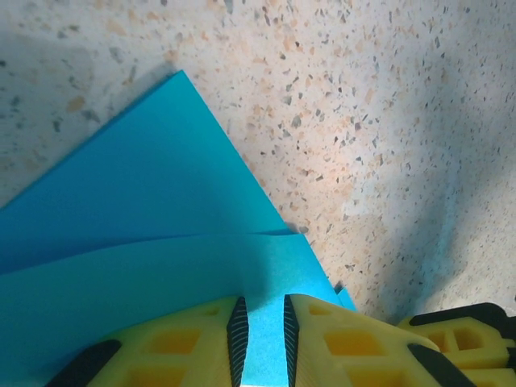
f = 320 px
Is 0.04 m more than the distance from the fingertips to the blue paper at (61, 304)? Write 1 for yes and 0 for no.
0
